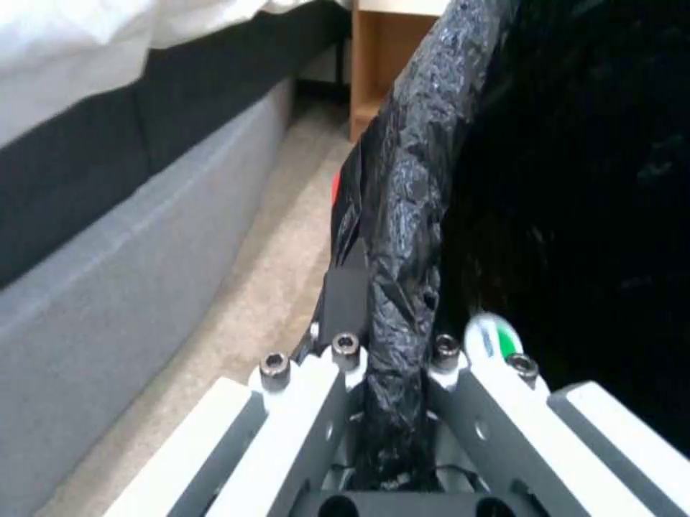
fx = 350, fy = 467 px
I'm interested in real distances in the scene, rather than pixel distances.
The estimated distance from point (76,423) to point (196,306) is 181 mm.
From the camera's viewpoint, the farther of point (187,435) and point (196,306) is point (196,306).
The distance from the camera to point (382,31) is 1166 mm.
